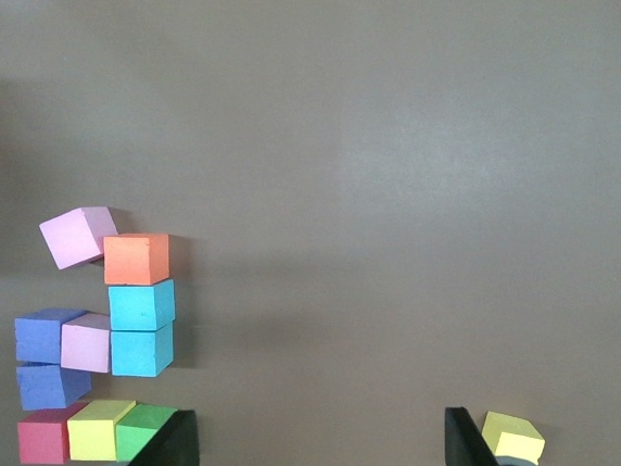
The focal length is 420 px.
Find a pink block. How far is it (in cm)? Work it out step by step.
Pixel: (73, 234)
Endpoints: (71, 210), (90, 260)
Size in the image = sqrt((90 - 71)^2 + (260 - 210)^2) = 53 px
Physical size: about 6.6 cm
Depth = focal length * physical size / size in the image = 420 * 6.6 / 53 = 52.3 cm
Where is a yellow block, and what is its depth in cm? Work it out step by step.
Pixel: (92, 426)
Endpoints: (101, 400), (101, 460)
Size in the image = 460 - 400 = 60 px
Physical size: about 8.3 cm
Depth = focal length * physical size / size in the image = 420 * 8.3 / 60 = 58.1 cm
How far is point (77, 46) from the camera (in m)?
0.557
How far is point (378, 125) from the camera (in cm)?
56.9
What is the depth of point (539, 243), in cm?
58.8
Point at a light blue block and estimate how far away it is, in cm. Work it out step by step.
Pixel: (141, 309)
Endpoints: (141, 285), (144, 330)
Size in the image = sqrt((144 - 141)^2 + (330 - 285)^2) = 45 px
Physical size: about 5.9 cm
Depth = focal length * physical size / size in the image = 420 * 5.9 / 45 = 55.1 cm
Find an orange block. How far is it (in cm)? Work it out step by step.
Pixel: (136, 257)
Endpoints: (136, 234), (136, 285)
Size in the image = 285 - 234 = 51 px
Physical size: about 6.6 cm
Depth = focal length * physical size / size in the image = 420 * 6.6 / 51 = 54.4 cm
